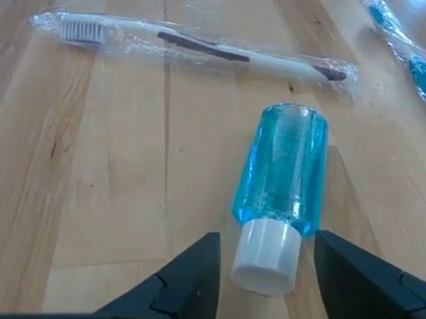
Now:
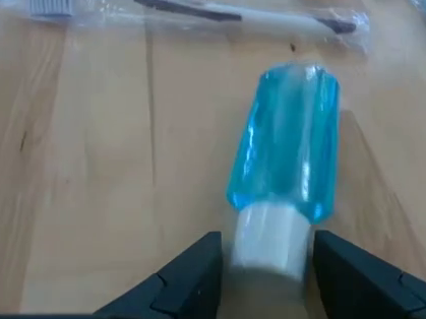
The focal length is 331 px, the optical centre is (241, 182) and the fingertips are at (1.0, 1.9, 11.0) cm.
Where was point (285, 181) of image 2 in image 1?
[281, 202]
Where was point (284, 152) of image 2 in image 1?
[280, 179]
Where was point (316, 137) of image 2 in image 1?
[307, 168]
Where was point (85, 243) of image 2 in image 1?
[105, 239]
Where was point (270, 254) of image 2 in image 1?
[268, 261]
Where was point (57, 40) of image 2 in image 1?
[86, 63]
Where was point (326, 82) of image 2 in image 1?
[317, 123]
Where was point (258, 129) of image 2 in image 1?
[259, 158]
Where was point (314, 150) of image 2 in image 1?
[305, 179]
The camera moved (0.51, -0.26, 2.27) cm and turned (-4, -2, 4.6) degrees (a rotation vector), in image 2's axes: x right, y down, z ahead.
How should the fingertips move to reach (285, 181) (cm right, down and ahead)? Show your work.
In image 1: (281, 202)
Lens distortion: small
With the camera's turn undone = (281, 202) rotated by (4, 2, -4.6) degrees = (293, 175)
Shift in x = 293 - 285 = 8 px, too small to triangulate
Estimated depth ≈ 10.2 cm
Right of the camera = (x - centre x) * depth / focal length = (285 - 241) * 10.2 / 331 = 1.4 cm
Down from the camera = (y - centre y) * depth / focal length = (181 - 182) * 10.2 / 331 = 0.0 cm
Offset = (right, down, depth) - fingertips = (1.4, 0.0, 10.2) - (1.0, 1.9, 11.0) = (0.4, -1.9, -0.8) cm
Would the fingertips close on that exact spot? no
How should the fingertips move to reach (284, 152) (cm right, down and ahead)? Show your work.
In image 1: (280, 179)
Lens distortion: small
With the camera's turn undone = (280, 179) rotated by (4, 2, -4.6) degrees = (291, 152)
Shift in x = 291 - 284 = 7 px, too small to triangulate
Estimated depth ≈ 10.8 cm
Right of the camera = (x - centre x) * depth / focal length = (284 - 241) * 10.8 / 331 = 1.4 cm
Down from the camera = (y - centre y) * depth / focal length = (152 - 182) * 10.8 / 331 = -1.0 cm
Offset = (right, down, depth) - fingertips = (1.4, -1.0, 10.8) - (1.0, 1.9, 11.0) = (0.4, -2.9, -0.2) cm
Would the fingertips close on that exact spot? no
